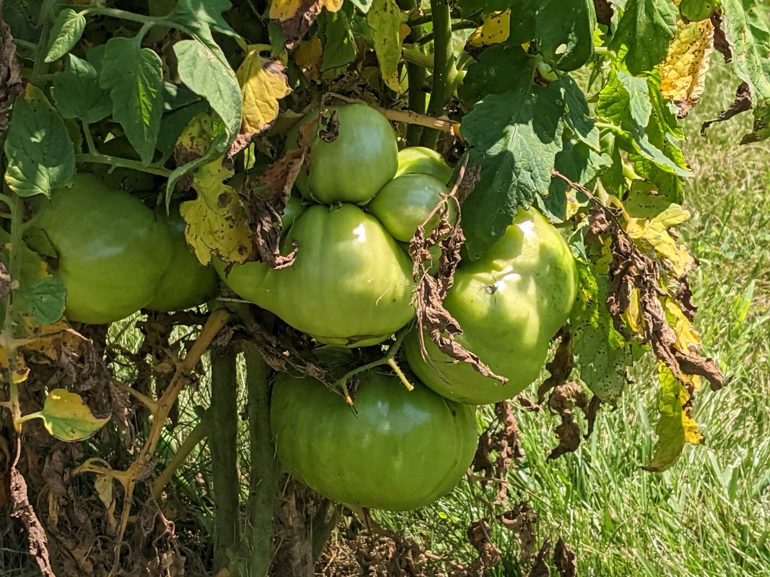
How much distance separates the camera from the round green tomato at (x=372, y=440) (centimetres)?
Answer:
About 75.6 centimetres
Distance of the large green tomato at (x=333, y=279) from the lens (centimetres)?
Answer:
About 67.4 centimetres
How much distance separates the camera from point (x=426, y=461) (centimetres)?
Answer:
About 76.8 centimetres
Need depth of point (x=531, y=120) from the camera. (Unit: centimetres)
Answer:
About 69.4 centimetres
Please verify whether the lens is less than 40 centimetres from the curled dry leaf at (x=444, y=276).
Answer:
No
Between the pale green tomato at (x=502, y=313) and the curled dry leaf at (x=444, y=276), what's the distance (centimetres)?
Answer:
About 5.7 centimetres
